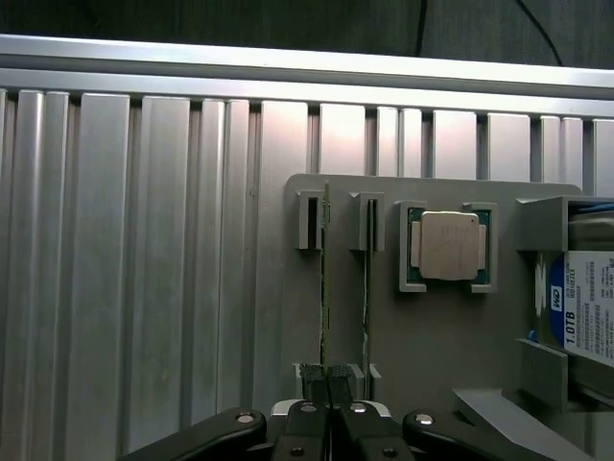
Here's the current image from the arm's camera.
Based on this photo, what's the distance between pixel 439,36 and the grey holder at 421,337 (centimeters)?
119.6 centimeters
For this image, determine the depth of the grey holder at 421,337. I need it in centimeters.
24.9 centimeters
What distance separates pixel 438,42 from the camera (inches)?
45.9 inches
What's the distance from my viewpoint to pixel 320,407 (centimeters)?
11.0 centimeters
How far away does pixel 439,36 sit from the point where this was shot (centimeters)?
116.7 centimeters
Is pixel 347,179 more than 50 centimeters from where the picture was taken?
No
